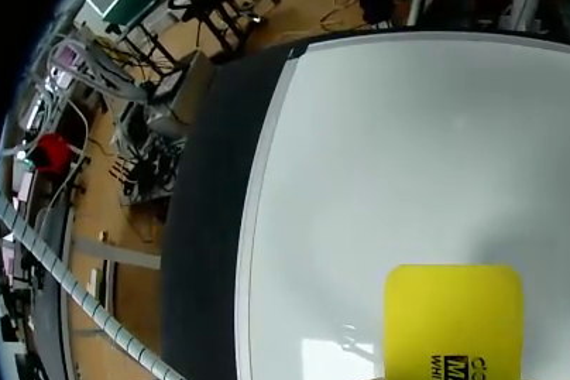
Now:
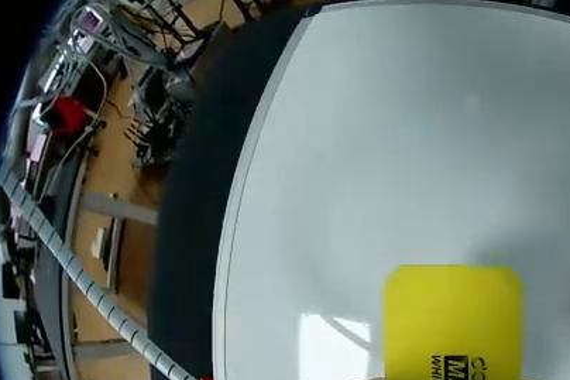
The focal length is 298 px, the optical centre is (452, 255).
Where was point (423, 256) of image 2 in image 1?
hidden
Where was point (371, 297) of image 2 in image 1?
hidden
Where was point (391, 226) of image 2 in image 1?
hidden
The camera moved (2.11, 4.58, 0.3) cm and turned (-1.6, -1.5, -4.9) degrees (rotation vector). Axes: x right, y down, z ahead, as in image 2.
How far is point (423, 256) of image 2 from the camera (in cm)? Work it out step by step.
Same point in image 1: hidden, so can't triangulate
Depth by eye ≈ 20.6 cm
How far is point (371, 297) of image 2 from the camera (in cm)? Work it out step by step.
Same point in image 1: hidden, so can't triangulate
Depth by eye ≈ 20.3 cm
